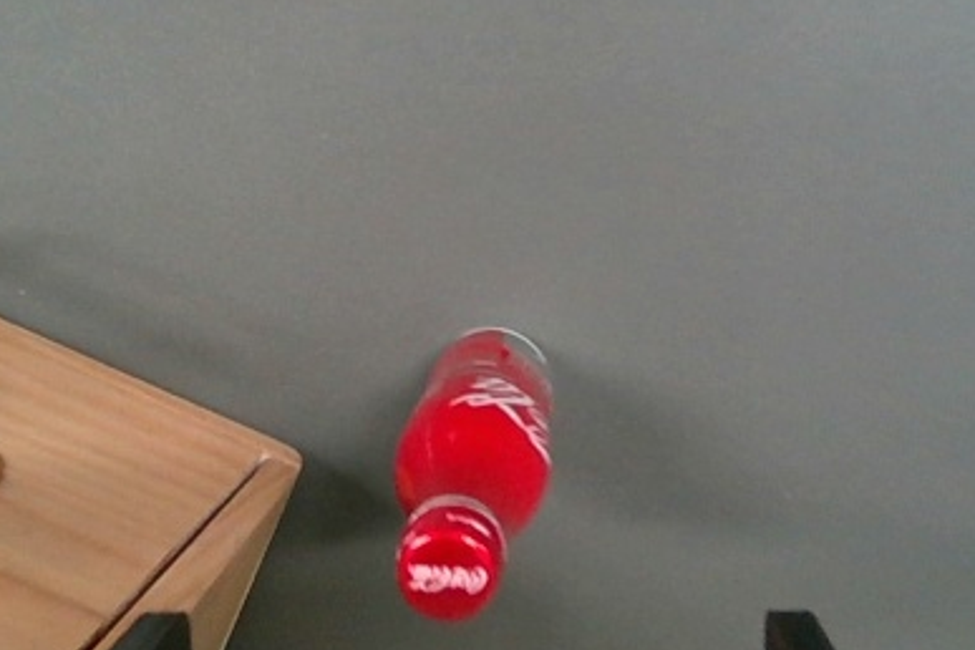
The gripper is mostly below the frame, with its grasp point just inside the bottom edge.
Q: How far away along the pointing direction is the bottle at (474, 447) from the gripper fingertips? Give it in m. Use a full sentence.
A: Counting only the direction the gripper points, the bottle at (474, 447) is ahead of the jaw tips by 0.15 metres.
